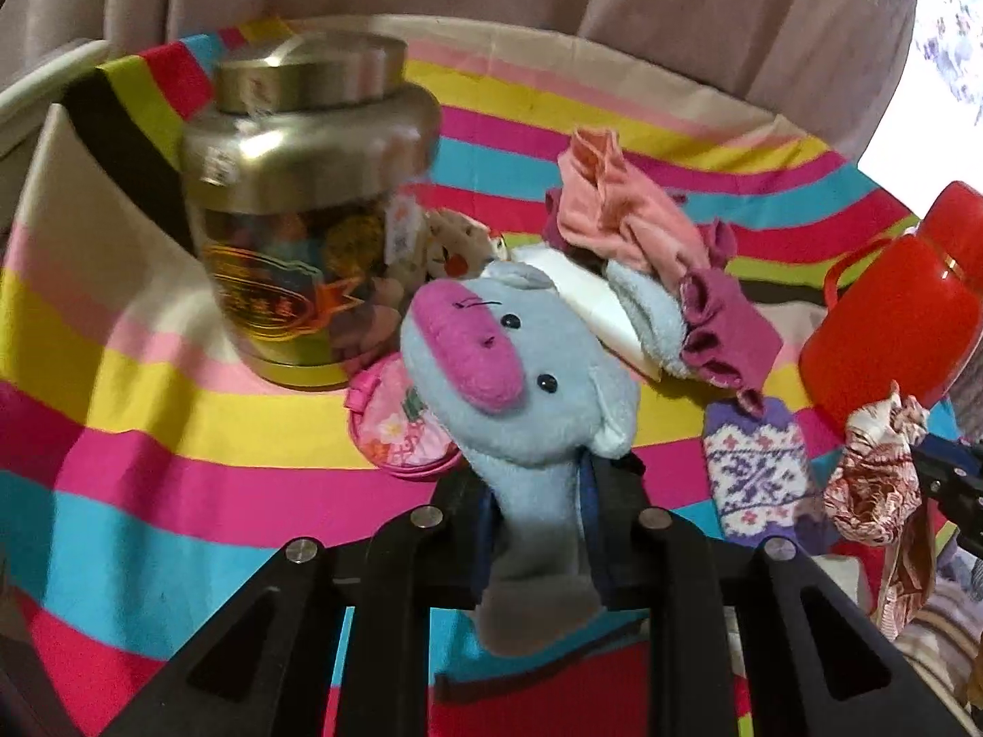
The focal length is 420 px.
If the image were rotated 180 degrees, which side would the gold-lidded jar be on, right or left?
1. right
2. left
1
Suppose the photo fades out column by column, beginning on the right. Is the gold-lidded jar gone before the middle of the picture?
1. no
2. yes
1
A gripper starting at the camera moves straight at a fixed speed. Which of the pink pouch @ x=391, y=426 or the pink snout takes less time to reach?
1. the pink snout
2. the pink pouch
1
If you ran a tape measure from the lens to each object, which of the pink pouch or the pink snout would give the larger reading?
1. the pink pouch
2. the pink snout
1
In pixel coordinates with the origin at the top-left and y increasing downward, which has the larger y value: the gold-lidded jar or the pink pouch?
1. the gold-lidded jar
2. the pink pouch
2
